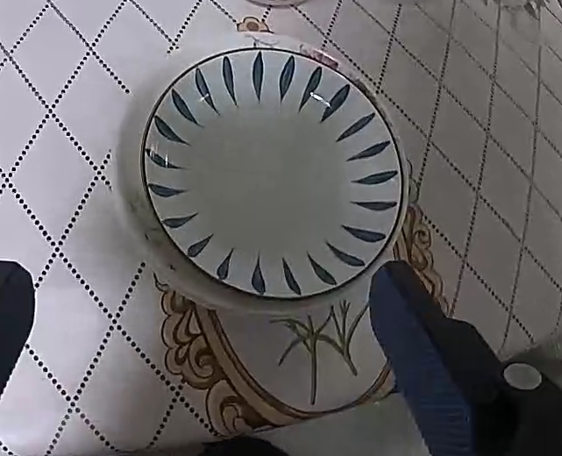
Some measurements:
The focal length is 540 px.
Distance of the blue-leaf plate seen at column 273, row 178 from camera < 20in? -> yes
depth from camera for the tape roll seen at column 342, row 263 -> This image doesn't seem to have a tape roll in it.
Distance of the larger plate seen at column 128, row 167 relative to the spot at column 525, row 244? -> 13.5in
